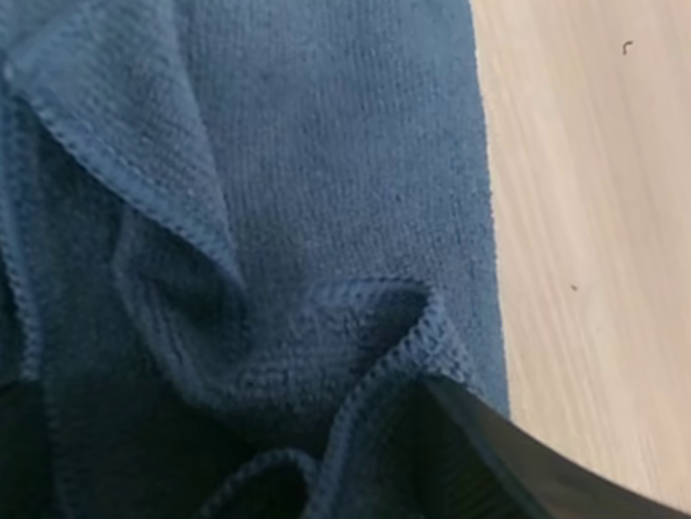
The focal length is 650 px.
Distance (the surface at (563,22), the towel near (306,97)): 15.6 cm.
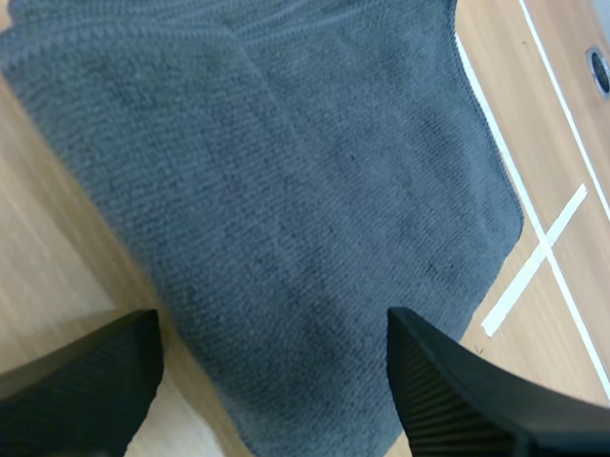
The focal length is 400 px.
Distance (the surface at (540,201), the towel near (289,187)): 25.4 cm.
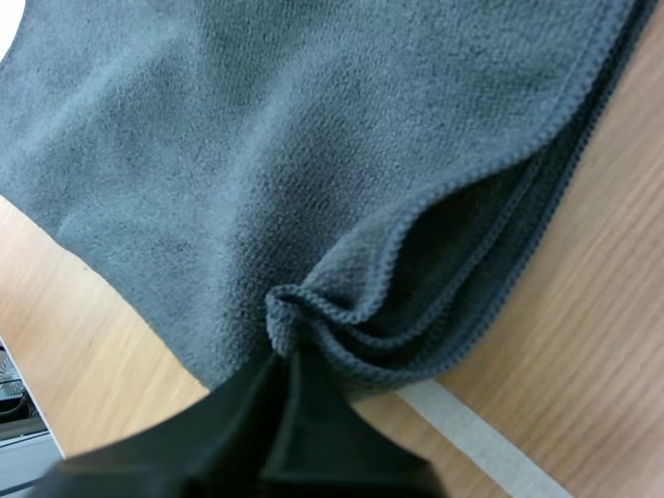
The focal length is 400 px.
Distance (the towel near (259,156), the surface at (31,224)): 19.0 cm.
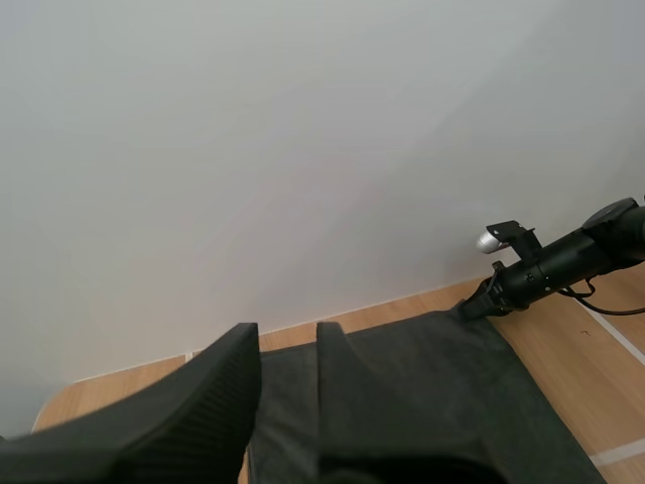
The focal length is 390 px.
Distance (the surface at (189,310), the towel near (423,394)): 34.7 cm.
